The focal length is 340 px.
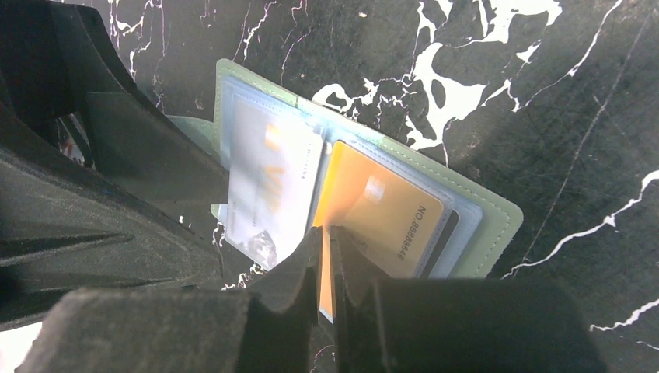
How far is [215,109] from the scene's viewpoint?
0.197 m

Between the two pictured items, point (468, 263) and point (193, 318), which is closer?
point (193, 318)

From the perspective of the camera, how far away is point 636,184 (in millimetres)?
92

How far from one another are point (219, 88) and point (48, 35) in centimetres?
7.6

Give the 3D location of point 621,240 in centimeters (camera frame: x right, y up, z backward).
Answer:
(8.5, -1.5, -9.7)

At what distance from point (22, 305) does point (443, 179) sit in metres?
0.154

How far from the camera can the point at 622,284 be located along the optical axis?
0.100 m

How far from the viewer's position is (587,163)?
3.84 inches

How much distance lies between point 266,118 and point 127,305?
144mm

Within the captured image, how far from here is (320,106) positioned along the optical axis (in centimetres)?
15.1

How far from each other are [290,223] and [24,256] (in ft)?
0.343

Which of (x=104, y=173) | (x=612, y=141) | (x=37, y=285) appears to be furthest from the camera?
(x=104, y=173)

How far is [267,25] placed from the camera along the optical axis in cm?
15.9

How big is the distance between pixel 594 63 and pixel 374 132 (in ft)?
0.238

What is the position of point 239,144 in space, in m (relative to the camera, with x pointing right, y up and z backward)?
(-0.049, 0.025, -0.184)

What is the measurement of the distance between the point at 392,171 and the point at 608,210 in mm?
70

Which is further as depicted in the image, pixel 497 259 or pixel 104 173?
pixel 104 173

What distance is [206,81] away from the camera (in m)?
0.200

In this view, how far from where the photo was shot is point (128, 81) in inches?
6.75

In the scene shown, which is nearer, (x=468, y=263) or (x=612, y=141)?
(x=612, y=141)

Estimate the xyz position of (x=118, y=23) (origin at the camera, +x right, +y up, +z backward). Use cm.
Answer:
(-15.8, 12.4, -24.8)

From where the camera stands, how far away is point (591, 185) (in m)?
0.098

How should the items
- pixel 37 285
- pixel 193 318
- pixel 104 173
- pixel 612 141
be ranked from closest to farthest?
pixel 193 318 < pixel 612 141 < pixel 37 285 < pixel 104 173
